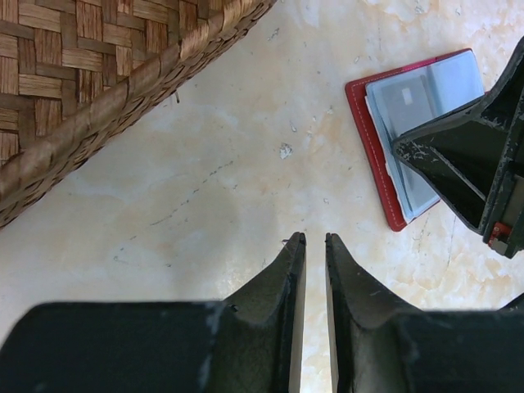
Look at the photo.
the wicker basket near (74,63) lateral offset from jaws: Left: 0.10 m
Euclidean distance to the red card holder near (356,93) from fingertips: 0.12 m
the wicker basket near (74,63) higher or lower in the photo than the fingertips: Higher
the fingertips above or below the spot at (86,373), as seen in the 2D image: Above
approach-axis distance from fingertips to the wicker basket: 0.05 m
